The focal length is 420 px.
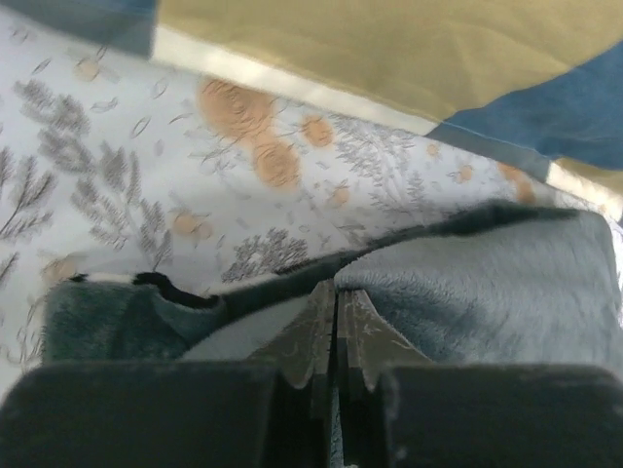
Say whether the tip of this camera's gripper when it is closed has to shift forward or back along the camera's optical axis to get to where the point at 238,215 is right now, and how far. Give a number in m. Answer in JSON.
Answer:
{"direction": "forward", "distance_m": 0.104}

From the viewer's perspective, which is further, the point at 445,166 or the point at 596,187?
the point at 596,187

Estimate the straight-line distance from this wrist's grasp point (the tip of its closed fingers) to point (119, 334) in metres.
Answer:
0.129

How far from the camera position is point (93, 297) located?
212mm

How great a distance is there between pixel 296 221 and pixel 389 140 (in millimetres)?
101

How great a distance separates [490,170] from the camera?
368 millimetres

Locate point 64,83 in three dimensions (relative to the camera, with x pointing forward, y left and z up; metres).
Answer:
(0.214, 0.119, 0.073)

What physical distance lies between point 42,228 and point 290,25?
0.504 feet

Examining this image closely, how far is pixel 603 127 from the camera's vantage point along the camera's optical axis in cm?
26.5

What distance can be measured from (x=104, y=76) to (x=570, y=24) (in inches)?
9.03

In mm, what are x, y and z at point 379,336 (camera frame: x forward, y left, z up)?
(90, -15, -22)

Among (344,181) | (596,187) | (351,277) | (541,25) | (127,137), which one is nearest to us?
(351,277)

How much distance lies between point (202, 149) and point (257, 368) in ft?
0.740

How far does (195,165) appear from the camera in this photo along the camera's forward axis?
0.242 meters

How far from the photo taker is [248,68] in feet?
0.774

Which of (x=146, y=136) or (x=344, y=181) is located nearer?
(x=146, y=136)

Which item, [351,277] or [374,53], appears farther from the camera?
[374,53]

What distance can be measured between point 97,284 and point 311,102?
15.8 centimetres

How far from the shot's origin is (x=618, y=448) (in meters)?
0.027

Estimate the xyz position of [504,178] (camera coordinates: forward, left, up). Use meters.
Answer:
(0.378, -0.182, 0.052)

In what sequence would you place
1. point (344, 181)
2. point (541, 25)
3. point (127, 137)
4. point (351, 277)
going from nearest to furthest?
point (351, 277) → point (541, 25) → point (127, 137) → point (344, 181)

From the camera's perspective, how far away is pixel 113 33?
213mm

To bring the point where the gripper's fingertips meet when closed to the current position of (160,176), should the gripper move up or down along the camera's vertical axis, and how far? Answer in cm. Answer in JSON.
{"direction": "up", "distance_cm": 5.1}

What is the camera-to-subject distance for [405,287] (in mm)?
162

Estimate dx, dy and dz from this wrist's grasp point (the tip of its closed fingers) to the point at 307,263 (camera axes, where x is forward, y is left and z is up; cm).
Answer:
(12.5, 1.3, 0.1)

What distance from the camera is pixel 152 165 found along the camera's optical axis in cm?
23.1

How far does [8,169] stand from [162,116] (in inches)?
2.91
